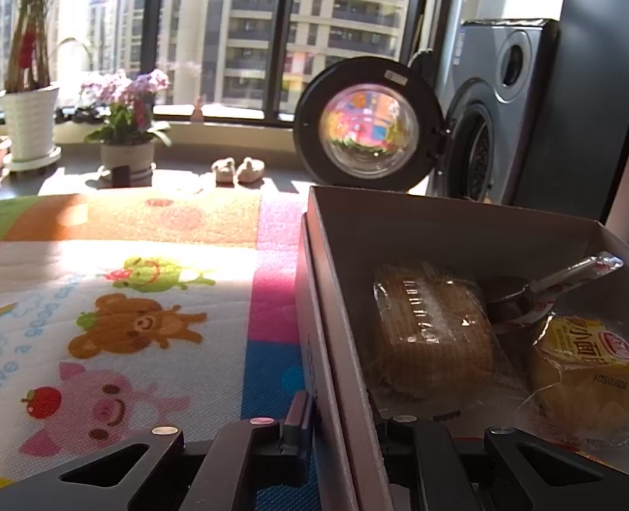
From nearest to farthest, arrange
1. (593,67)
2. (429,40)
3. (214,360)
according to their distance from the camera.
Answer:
(214,360) → (593,67) → (429,40)

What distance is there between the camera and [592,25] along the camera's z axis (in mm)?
621

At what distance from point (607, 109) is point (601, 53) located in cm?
11.1

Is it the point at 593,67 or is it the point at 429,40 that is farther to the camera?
the point at 429,40

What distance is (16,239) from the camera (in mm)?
276

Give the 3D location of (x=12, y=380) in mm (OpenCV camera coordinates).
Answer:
(-135, 52, 160)

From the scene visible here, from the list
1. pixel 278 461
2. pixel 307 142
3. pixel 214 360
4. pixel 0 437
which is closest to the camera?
pixel 278 461

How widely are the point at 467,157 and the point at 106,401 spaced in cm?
121.6

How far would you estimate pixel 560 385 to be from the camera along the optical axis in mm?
180

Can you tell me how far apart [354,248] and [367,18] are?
2.315m

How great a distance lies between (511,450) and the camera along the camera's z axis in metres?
0.078

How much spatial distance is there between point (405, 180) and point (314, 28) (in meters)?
1.347

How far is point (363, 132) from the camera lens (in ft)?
4.710

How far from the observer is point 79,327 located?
198mm

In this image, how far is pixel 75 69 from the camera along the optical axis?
2174 mm

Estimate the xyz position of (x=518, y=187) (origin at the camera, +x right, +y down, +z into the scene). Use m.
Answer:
(0.449, -0.159, 0.916)

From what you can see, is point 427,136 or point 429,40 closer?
point 427,136

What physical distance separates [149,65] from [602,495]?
2396 millimetres

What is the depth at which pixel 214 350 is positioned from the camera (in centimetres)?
19.8

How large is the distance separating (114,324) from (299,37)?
7.886 feet

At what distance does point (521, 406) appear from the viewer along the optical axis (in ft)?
0.606

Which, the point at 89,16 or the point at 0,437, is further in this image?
the point at 89,16

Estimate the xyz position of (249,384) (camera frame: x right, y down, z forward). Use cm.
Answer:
(-2.8, 5.4, 18.2)
